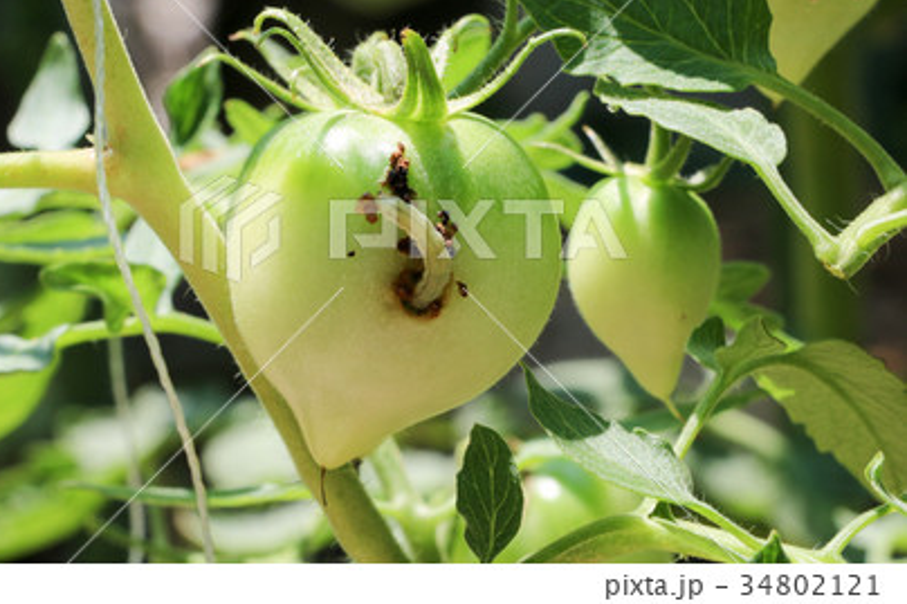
Question: Give an estimate of the overall length of the tomato calyx at [376, 70]. (Unit: cm) A rough figure will do. Write numbers in words.
Answer: Six centimetres.

Question: Camera distance of the tomato leaf at [703, 122] (cm)? A rough figure will do. Write numbers in words.
Answer: Thirty centimetres.

Question: How far from the small green tomato at [394, 263] is the tomato calyx at [376, 70] (cm)? A rough figure will do. Write numbers in words.
Answer: Three centimetres.

Question: Work out how far the tomato calyx at [376, 70] is from the camera's viewpoint. (Unit: cm) A rough figure will do. Write numbers in words.
Answer: Thirty centimetres.

Question: From this photo, how wide is the small green tomato at [394, 263] (cm)? A rough figure will do. Write numbers in words.
Answer: Five centimetres.

